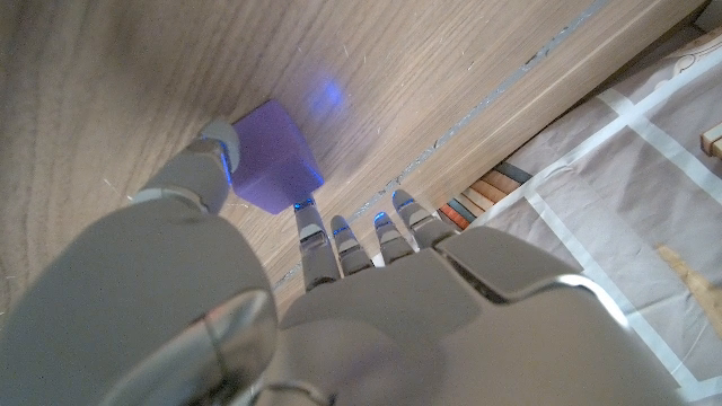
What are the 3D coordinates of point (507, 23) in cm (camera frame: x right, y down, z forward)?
(11.2, -12.7, 18.7)

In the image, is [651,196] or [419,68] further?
[651,196]

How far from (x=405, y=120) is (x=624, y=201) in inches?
15.03

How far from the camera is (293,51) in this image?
0.428ft

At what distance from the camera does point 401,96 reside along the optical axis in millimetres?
197

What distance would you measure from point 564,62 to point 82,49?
388 millimetres

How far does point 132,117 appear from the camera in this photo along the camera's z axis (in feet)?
0.394

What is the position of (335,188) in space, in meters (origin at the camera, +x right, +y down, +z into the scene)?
(-0.021, -0.019, 0.264)

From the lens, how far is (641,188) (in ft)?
1.176

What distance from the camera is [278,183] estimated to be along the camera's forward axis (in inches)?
5.48

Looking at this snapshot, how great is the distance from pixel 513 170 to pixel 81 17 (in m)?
0.525

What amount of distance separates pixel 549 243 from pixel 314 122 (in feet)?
1.434

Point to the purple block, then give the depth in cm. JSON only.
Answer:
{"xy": [270, 160], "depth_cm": 13.1}

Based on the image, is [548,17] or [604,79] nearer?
[548,17]

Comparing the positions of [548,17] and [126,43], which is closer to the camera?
[126,43]

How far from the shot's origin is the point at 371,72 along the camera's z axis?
16.5cm

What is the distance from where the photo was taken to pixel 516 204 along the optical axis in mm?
446

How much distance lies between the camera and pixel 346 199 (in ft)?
0.974
